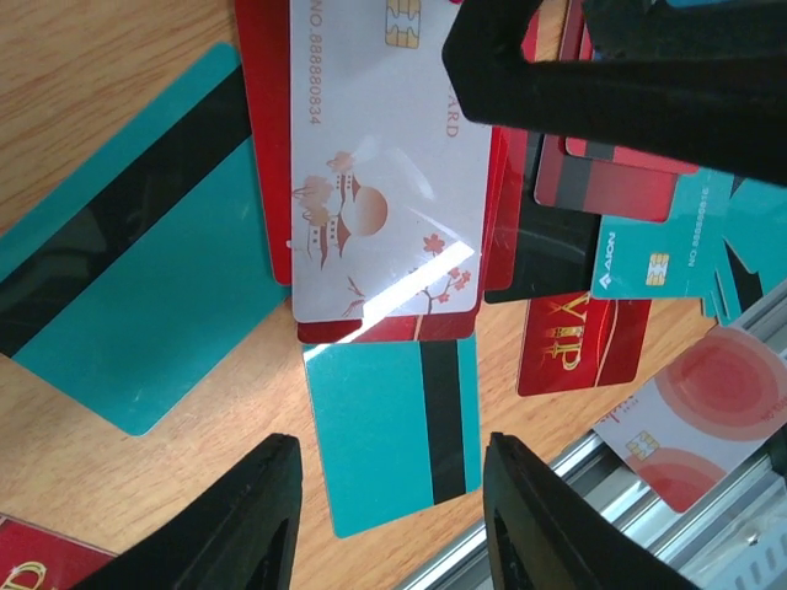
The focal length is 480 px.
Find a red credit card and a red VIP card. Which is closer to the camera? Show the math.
Red credit card: at (438, 326), depth: about 14.1 cm
Red VIP card: at (583, 341), depth: about 16.7 cm
Comparison: 14.1 < 16.7
Closer: red credit card
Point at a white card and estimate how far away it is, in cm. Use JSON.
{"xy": [391, 165], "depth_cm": 12.4}
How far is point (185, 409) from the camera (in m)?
0.12
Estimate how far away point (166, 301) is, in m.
0.12
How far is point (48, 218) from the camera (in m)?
0.10
